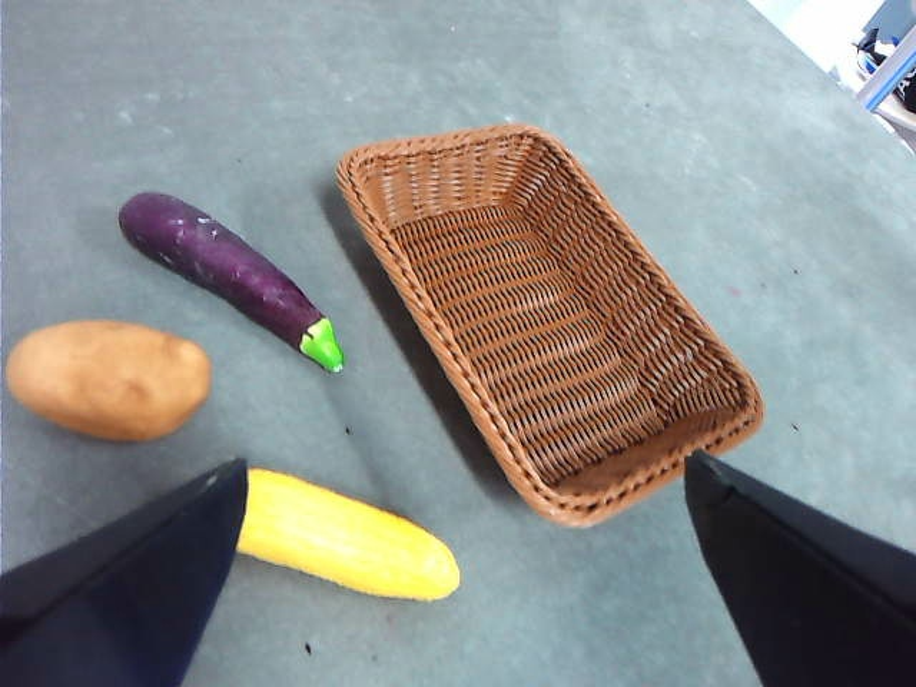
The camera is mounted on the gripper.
**In the photo, compared with the green cap located at x=319, y=344, is the corn down or up?
a: up
b: down**
b

**which direction in depth does the wicker basket located at x=593, y=378 travel to get to the potato: farther from the camera or closer to it?
a: closer
b: farther**
a

**Looking at this image, is the wicker basket located at x=593, y=378 placed to the right or the left of the green cap located at x=319, y=344?
a: right
b: left**
a

**When the potato is moved to the corn, does it go right or left in the photo?
a: right
b: left**
a

**To drag the corn across to the wicker basket located at x=593, y=378, does it go up or down in the image?
a: up
b: down**
a

